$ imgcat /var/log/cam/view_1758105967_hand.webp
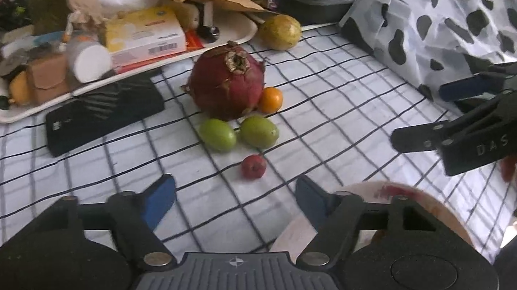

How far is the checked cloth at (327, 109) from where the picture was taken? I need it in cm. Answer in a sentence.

I'd say 30.5 cm.

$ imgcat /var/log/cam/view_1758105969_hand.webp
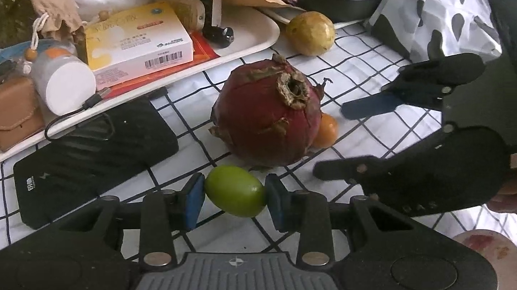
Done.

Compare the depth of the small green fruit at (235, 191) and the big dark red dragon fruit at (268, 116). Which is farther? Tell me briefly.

Probably the big dark red dragon fruit.

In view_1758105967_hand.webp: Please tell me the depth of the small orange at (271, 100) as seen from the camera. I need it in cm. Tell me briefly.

Maybe 28.5 cm.

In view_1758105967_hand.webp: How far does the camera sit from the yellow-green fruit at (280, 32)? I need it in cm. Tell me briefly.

Around 36.0 cm.

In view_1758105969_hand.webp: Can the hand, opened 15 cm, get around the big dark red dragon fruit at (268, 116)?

Yes

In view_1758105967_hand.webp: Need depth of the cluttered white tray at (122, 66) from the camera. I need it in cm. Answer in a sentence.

The camera is 33.2 cm from the cluttered white tray at (122, 66).

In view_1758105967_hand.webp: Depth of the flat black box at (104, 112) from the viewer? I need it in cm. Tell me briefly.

Looks like 27.7 cm.

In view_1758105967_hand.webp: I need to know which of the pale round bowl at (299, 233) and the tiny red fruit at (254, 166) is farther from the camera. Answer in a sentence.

The tiny red fruit is further.

